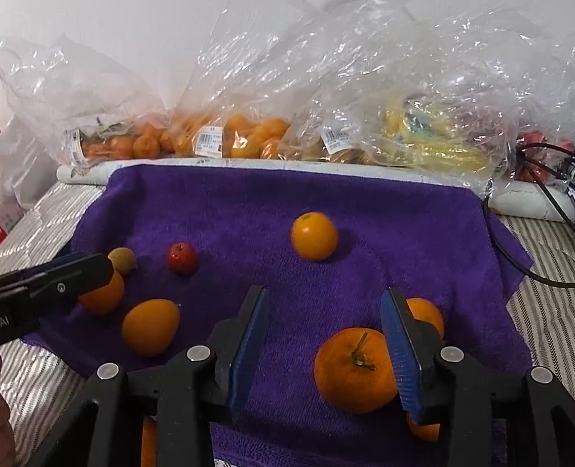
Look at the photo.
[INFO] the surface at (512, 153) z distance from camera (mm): 197
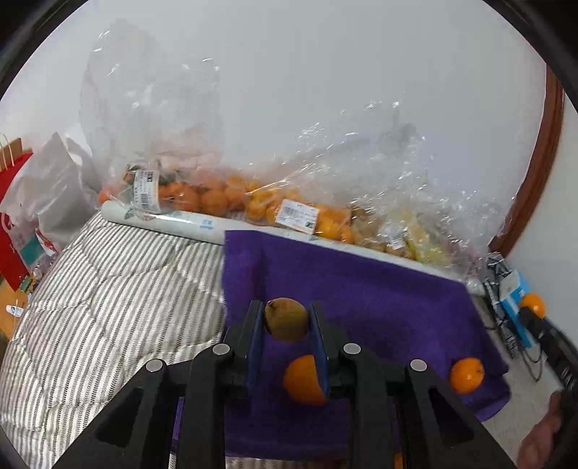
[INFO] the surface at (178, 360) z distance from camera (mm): 152
